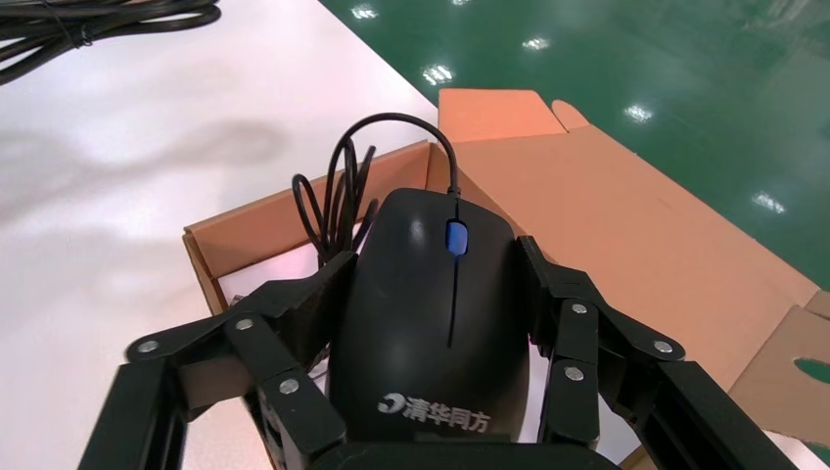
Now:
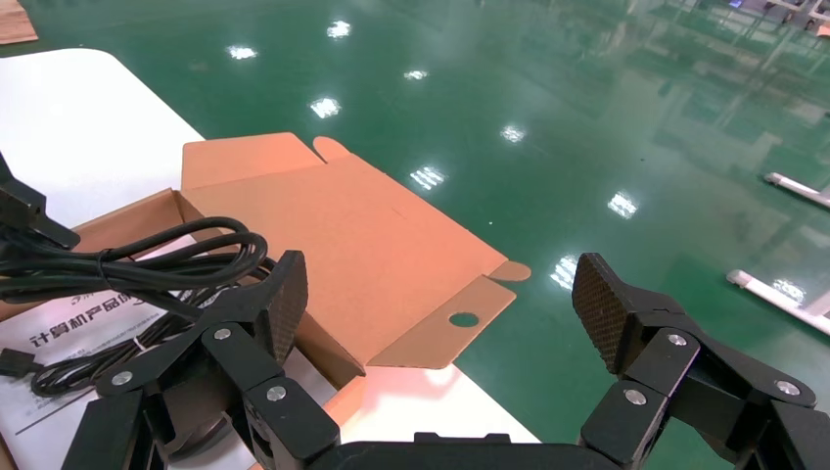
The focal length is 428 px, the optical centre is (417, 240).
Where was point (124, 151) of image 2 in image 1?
[341, 96]
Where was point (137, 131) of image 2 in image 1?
[351, 77]
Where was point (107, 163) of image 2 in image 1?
[326, 107]
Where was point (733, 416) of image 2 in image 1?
on the gripper
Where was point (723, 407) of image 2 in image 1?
on the gripper
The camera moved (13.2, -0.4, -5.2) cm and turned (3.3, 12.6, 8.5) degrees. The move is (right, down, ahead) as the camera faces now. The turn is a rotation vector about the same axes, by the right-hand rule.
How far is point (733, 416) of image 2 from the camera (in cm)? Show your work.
Match in image 1: it moves with the camera, so can't triangulate
Estimated depth ≈ 9.0 cm
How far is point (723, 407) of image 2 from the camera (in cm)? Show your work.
Match in image 1: it moves with the camera, so can't triangulate
Estimated depth ≈ 9.1 cm
